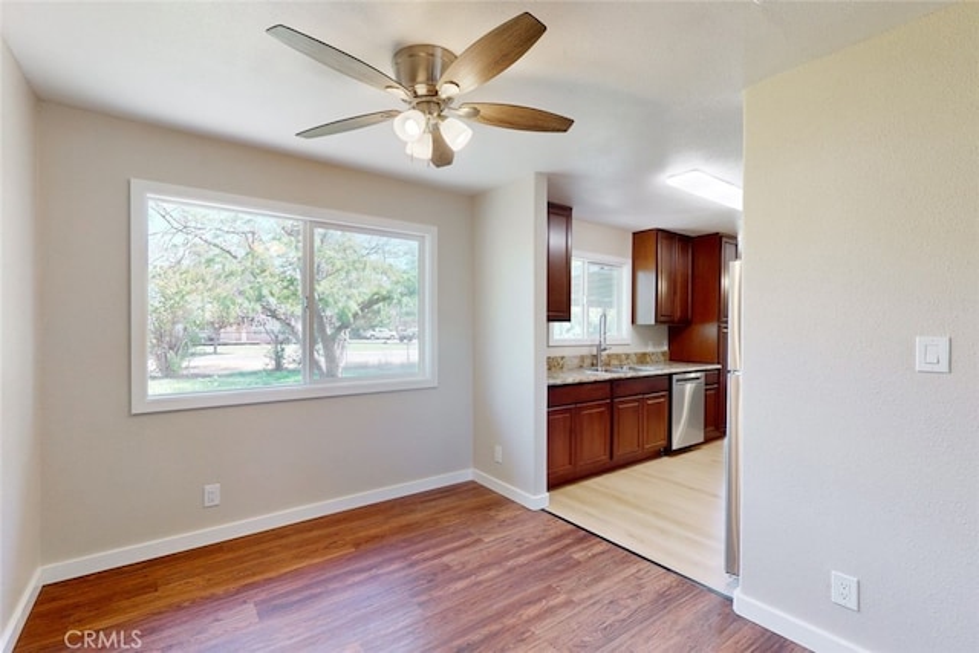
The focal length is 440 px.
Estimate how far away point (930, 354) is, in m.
1.547
